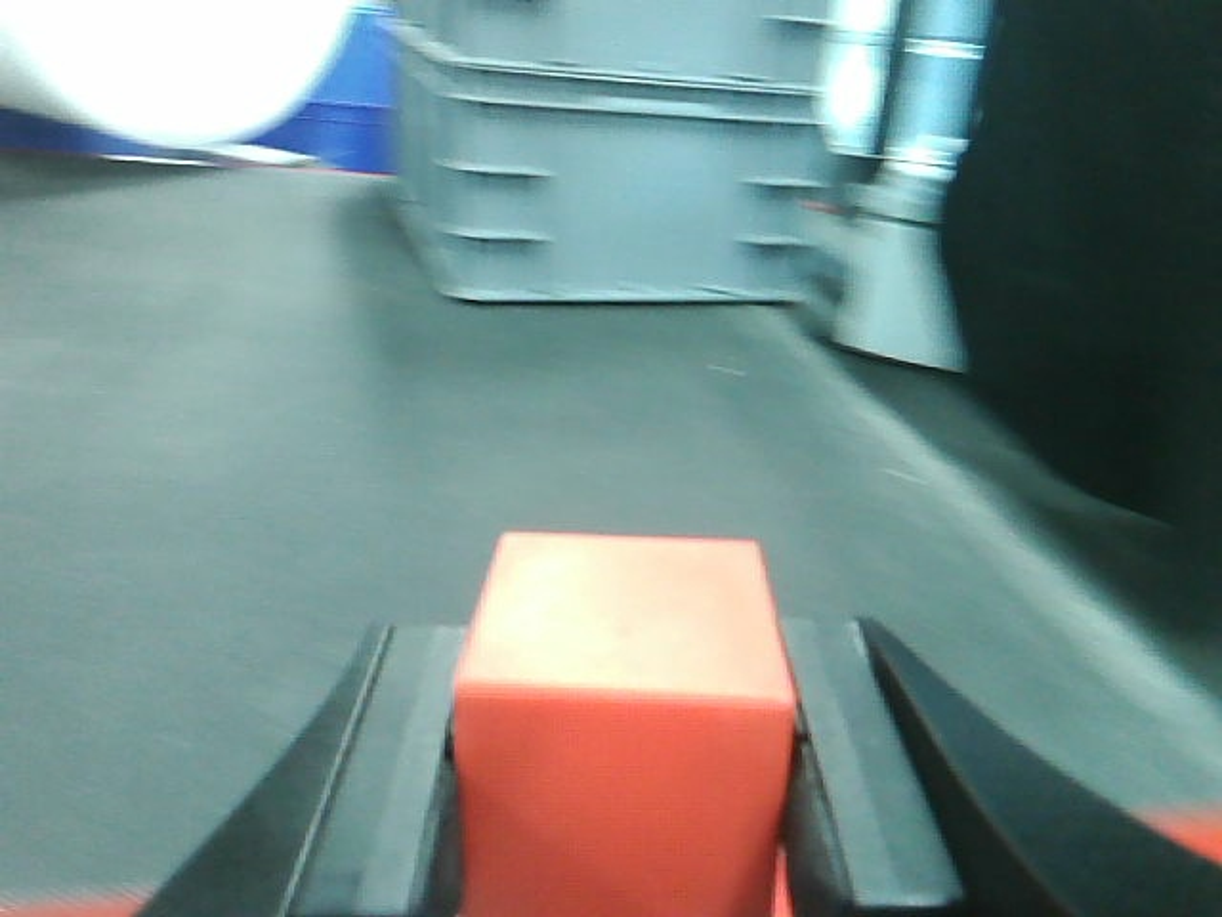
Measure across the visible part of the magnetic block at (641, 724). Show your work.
Physical size ≈ 3.2 cm
Endpoints: (453, 724), (797, 724)
Size in pixels = 797 − 453 = 344 px
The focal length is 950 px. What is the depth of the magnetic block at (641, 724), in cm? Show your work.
Depth = focal length × physical size / size in pixels = 950 × 3.2 / 344 = 8.8 cm
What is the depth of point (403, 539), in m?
0.565
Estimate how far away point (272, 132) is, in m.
1.601
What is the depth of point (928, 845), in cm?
7.5
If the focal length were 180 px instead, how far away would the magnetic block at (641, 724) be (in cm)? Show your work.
Depth = focal length × physical size / size in pixels = 180 × 3.2 / 344 = 1.7 cm
